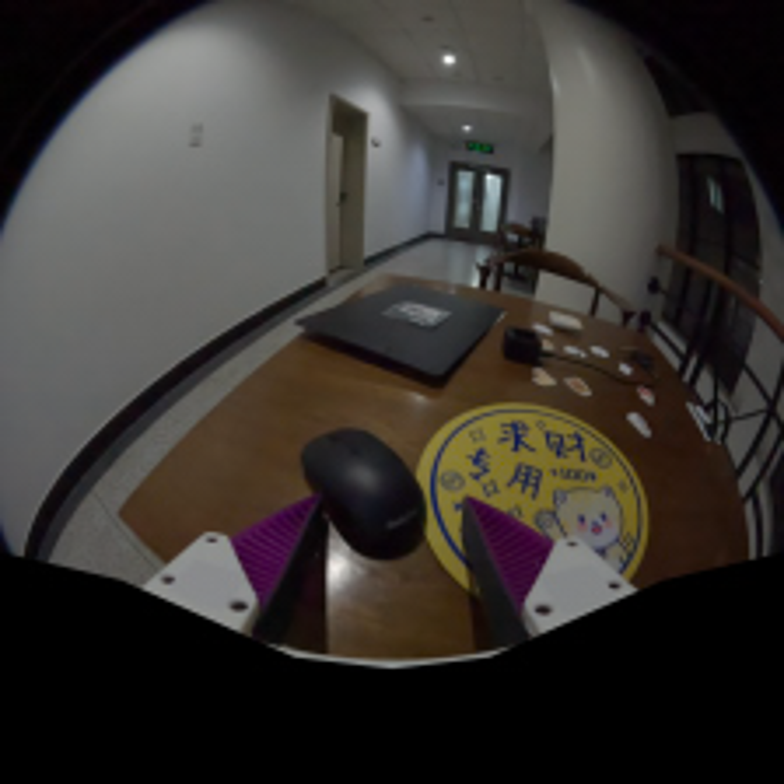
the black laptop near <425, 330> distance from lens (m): 0.43
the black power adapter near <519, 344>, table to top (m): 0.03
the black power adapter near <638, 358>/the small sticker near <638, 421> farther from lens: black power adapter
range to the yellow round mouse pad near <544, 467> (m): 0.24
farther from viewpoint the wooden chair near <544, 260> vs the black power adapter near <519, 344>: wooden chair
